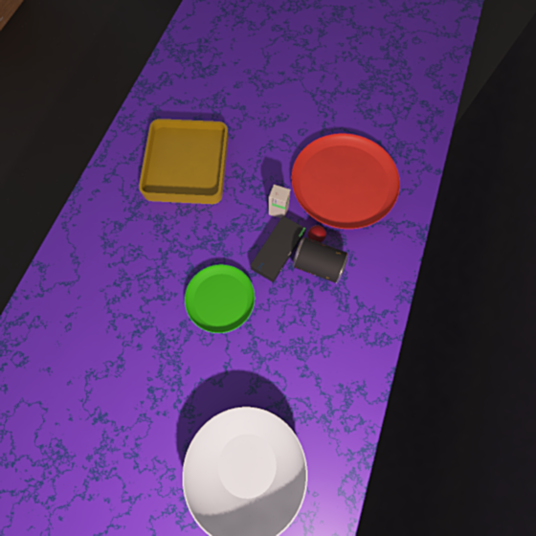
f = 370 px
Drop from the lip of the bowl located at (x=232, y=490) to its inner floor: 7.5 cm
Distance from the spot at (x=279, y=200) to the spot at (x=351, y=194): 20.9 cm
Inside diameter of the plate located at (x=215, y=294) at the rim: 15.4 cm
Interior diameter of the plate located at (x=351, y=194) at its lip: 26.5 cm
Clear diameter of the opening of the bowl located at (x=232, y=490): 22.2 cm
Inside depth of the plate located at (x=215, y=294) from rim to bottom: 1.6 cm
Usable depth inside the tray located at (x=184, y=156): 2.5 cm
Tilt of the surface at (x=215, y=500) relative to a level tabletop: 42°
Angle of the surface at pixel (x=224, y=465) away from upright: 90°
